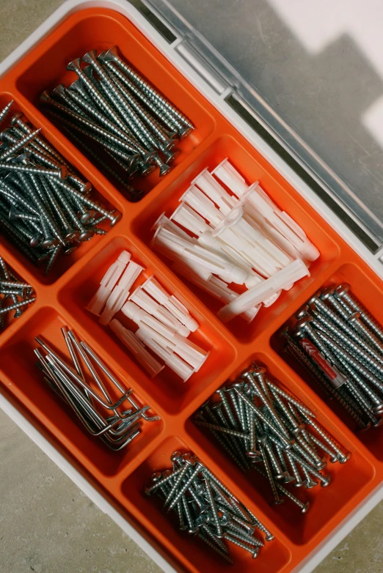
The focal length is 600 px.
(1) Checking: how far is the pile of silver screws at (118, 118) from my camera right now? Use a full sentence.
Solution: The z-distance from the camera to the pile of silver screws at (118, 118) is 256 millimetres.
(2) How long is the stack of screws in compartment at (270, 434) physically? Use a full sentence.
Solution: At its longest, the stack of screws in compartment at (270, 434) measures roughly 64 millimetres.
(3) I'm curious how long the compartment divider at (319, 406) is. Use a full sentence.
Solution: Lengthwise, the compartment divider at (319, 406) comes in at around 64 millimetres.
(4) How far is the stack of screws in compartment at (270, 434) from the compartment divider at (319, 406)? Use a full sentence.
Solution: In the real scene, the stack of screws in compartment at (270, 434) and the compartment divider at (319, 406) are separated by 28 millimetres, point to point.
